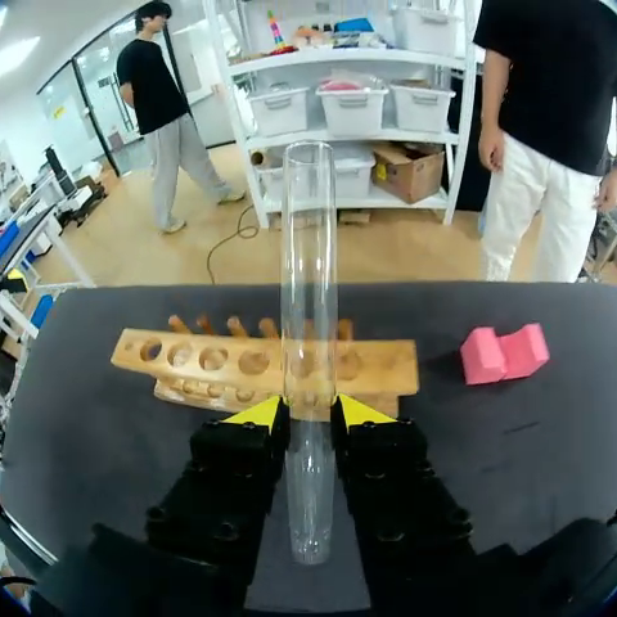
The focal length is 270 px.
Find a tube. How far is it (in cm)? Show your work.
Location: (310, 212)
Edges: (283, 353), (334, 353)
Apparent span = 334 - 283 = 51 px
Actual span: about 2.0 cm
Distance = focal length * actual span / apparent span = 270 * 2.0 / 51 = 10.6 cm
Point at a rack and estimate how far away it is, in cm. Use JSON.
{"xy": [278, 71], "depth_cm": 119.1}
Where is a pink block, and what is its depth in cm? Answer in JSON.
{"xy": [483, 360], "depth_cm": 20.1}
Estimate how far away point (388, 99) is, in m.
1.045
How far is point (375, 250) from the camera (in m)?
1.413
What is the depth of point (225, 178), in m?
2.201
